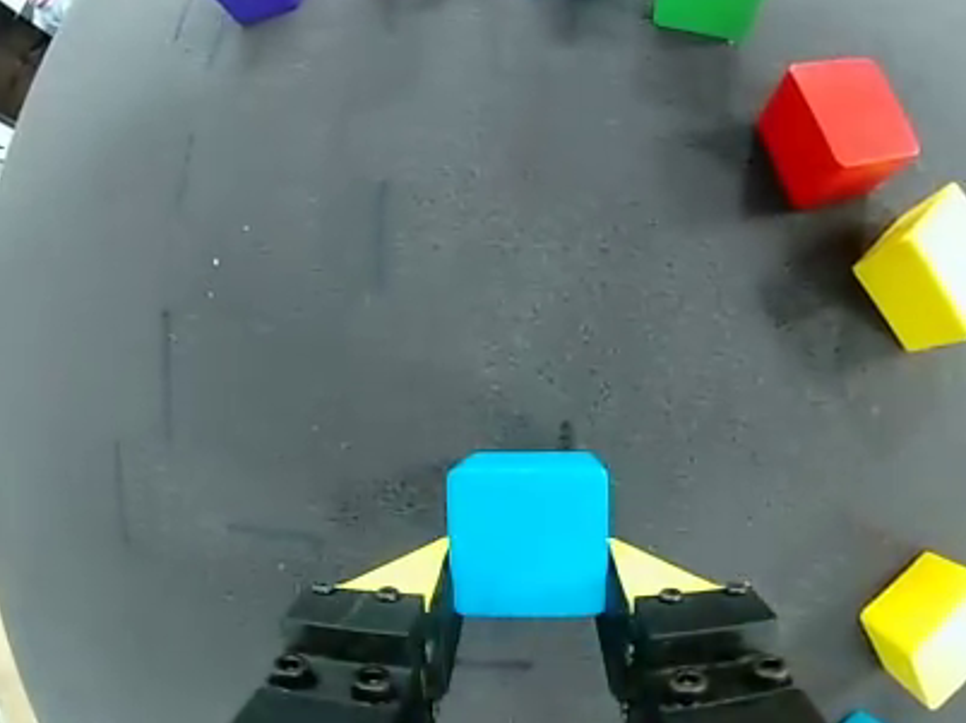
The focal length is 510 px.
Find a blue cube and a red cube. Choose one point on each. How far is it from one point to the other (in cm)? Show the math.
Blue cube: pixel (529, 512), depth ≈ 9.3 cm
Red cube: pixel (832, 126), depth ≈ 9.6 cm
Difference in the image plane ≈ 11.2 cm
Depth difference = 9.6 − 9.3 = 0.3 cm
Total distance = √(difference in the image plane² + depth difference²) = √(11.2² + 0.3²) = 11.2 cm
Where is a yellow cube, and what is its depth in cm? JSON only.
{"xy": [933, 272], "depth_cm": 9.1}
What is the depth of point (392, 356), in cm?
13.3
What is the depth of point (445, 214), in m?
0.135
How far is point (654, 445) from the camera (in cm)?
12.4
